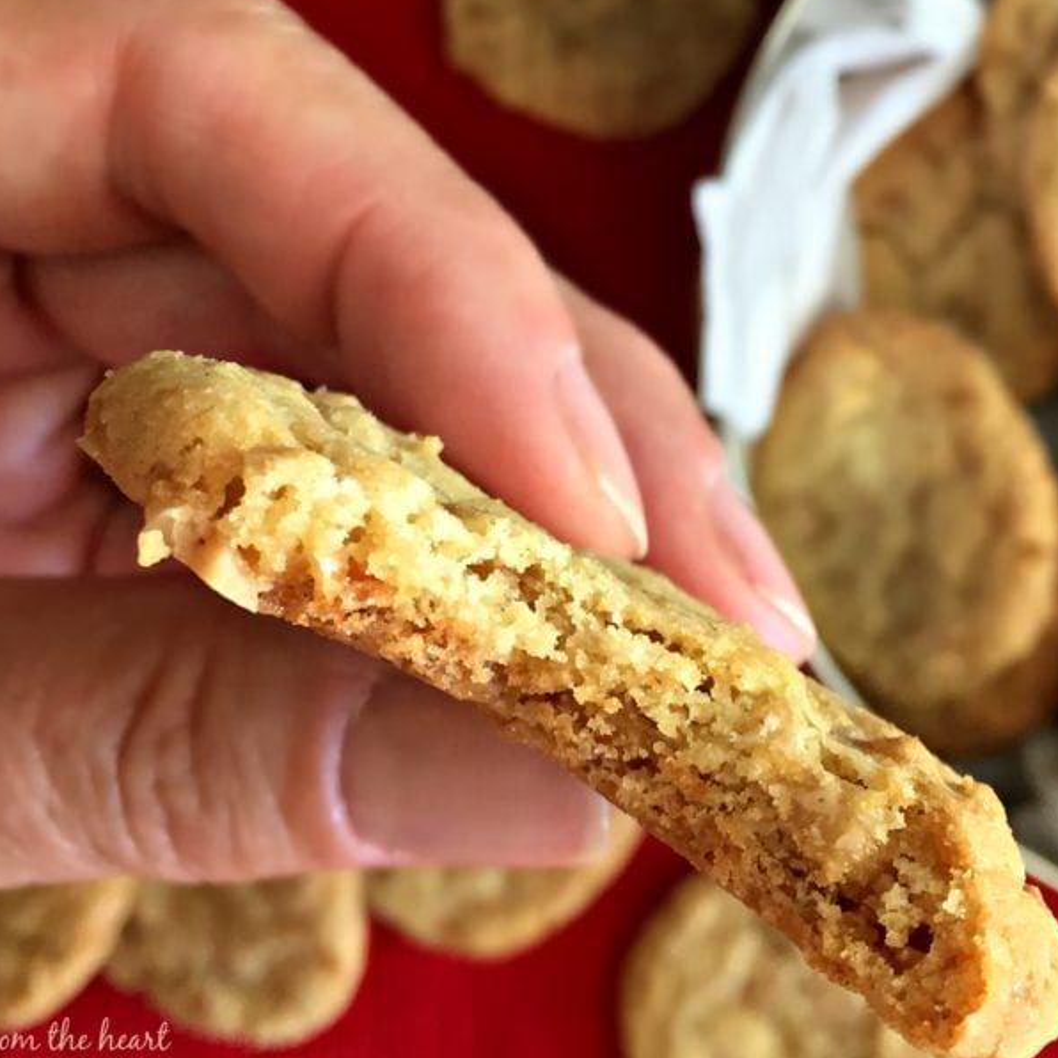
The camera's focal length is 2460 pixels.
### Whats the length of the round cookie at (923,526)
The actual length of the round cookie at (923,526) is close to 6.8 centimetres.

